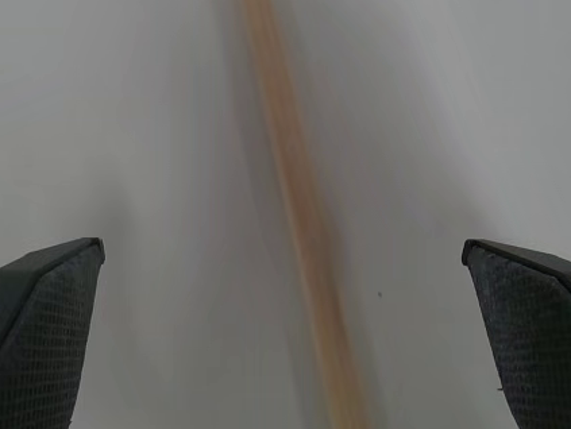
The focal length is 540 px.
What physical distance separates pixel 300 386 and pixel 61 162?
0.261 ft

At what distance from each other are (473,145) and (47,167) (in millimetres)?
109

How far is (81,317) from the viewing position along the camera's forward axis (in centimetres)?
8.6

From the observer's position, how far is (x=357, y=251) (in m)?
0.130

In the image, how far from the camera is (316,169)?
0.444 feet

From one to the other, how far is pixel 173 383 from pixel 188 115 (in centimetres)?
6.6

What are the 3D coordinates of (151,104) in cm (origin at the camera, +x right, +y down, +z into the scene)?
(-3.5, -2.9, 13.6)

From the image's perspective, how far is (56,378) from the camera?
2.86 inches

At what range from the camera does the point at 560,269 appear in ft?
0.266

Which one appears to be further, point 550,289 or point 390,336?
point 390,336

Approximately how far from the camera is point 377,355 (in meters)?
0.124

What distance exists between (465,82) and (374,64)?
0.97 inches

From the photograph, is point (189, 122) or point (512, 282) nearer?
point (512, 282)

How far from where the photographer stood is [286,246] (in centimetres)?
12.9

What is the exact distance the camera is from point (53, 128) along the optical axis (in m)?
0.131

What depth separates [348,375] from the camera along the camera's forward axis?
12.3 cm

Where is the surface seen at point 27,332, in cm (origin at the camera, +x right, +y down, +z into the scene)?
(-3.3, 1.5, 6.5)

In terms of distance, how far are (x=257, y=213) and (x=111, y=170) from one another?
0.125 feet

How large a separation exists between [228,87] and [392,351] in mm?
77

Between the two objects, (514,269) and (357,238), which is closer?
(514,269)

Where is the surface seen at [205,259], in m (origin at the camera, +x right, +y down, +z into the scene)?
(-0.019, 0.011, 0.127)
